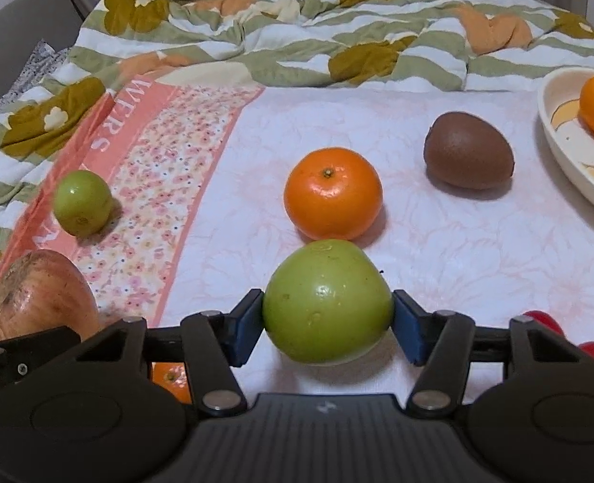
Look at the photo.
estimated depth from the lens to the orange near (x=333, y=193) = 19.4 centimeters
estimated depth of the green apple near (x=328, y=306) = 11.9 centimeters
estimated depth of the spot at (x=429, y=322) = 10.2 centimeters
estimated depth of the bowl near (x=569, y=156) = 17.8 centimeters
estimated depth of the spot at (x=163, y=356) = 9.3 centimeters
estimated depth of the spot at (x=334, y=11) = 85.0 centimeters
